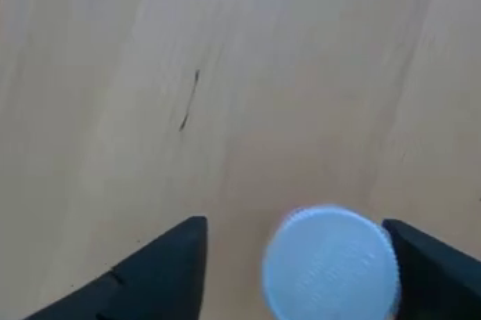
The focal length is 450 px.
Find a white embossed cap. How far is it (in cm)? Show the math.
Position in the image: (331, 290)
Edges: (262, 274), (398, 274)
Span in the image = 398 − 262 = 136 px
Actual span ≈ 2.6 cm
Depth = focal length × actual span ÷ span in the image = 450 × 2.6 ÷ 136 = 8.6 cm
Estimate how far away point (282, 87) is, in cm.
14.8
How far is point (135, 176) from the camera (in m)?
0.149
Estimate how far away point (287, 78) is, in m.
0.149
